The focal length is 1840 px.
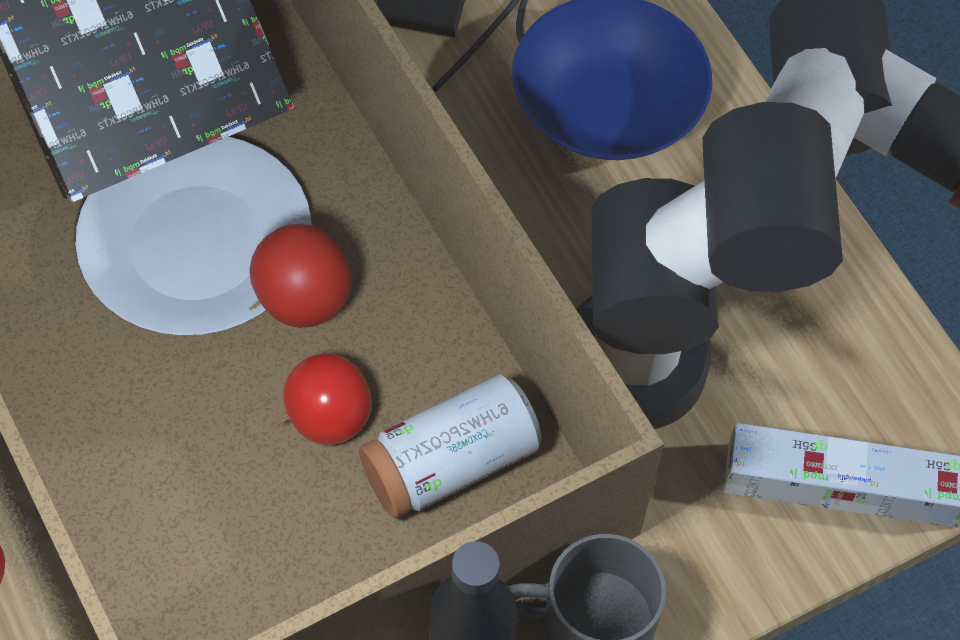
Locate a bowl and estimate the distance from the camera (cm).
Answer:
(612,77), 162.9 cm

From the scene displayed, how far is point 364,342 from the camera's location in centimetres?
150.0

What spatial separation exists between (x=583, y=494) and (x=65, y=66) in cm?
54.6

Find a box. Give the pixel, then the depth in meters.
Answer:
(844, 475), 1.411 meters

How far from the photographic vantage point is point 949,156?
1.356 m

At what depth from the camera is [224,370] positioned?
1.485 meters

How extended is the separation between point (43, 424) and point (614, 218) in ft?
1.597

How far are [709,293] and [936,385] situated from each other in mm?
284

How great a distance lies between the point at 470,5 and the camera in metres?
1.669

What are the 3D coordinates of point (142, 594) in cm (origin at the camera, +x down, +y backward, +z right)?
(20.8, -139.4, -25.6)

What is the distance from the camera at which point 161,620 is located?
1384 mm

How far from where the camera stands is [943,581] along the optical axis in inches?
87.68

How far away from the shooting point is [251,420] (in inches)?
57.65

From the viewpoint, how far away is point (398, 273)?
1.531 metres

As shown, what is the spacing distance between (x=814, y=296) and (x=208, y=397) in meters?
0.507

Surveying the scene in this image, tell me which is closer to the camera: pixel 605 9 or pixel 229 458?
pixel 229 458

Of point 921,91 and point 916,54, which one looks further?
point 916,54

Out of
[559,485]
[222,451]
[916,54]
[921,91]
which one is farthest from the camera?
[916,54]

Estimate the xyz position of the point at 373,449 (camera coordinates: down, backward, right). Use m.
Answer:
(0.098, -1.388, -0.080)
